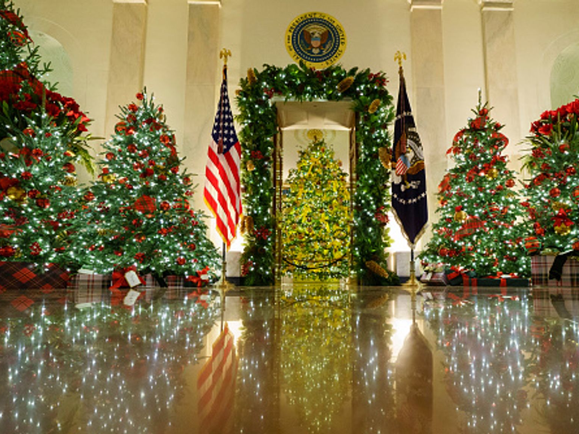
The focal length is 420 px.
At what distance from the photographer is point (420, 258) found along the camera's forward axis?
7.01m

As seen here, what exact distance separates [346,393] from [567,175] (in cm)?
622

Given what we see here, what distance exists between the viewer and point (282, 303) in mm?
2226

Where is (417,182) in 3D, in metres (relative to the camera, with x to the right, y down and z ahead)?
(2.11, -0.57, 6.72)

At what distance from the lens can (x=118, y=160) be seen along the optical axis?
6.38 m

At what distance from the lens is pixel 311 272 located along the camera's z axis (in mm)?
10729

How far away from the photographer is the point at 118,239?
598 centimetres

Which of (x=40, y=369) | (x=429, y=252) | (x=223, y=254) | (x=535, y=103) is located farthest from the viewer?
(x=535, y=103)

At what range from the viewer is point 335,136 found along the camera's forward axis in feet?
42.2

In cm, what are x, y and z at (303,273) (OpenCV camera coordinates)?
(38, 146, 1084)

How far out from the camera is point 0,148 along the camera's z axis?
5.48m

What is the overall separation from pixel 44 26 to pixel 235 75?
14.3 ft

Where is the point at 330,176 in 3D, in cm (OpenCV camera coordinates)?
(120, -120, 1222)

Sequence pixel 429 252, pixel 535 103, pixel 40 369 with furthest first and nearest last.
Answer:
pixel 535 103 > pixel 429 252 > pixel 40 369

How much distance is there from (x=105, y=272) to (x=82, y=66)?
591cm

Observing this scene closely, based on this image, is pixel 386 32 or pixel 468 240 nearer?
pixel 468 240

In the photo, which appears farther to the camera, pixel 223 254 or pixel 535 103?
pixel 535 103

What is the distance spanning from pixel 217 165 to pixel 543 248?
4.59 meters

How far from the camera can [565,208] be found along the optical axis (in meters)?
5.14

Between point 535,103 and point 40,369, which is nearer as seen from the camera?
point 40,369

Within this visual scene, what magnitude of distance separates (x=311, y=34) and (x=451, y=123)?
353 centimetres

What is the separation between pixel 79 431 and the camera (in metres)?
0.36

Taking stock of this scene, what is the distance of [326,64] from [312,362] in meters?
8.87
